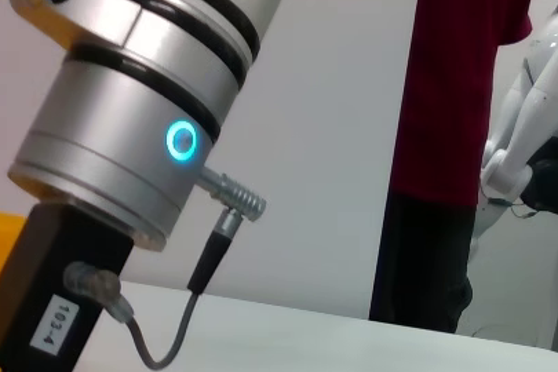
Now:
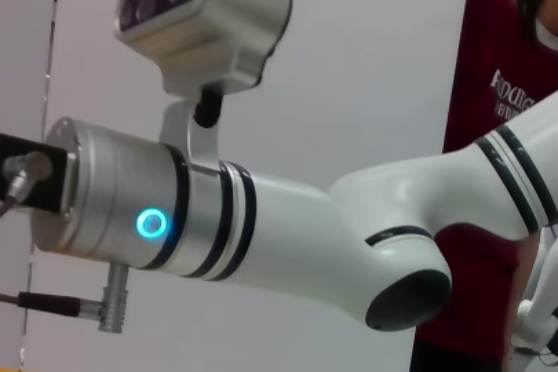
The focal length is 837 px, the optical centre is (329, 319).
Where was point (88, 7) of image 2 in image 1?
out of view
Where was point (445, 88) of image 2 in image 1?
out of view
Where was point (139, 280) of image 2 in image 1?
hidden
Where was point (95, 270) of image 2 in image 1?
hidden
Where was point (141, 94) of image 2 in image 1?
out of view
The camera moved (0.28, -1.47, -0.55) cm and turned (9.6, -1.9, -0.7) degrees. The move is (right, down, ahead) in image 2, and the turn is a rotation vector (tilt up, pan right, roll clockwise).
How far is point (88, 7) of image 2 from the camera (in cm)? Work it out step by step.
In image 1: out of view, so can't triangulate
Estimated depth ≈ 84.0 cm
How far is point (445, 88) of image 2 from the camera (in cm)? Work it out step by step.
In image 1: out of view, so can't triangulate
Estimated depth ≈ 81.3 cm
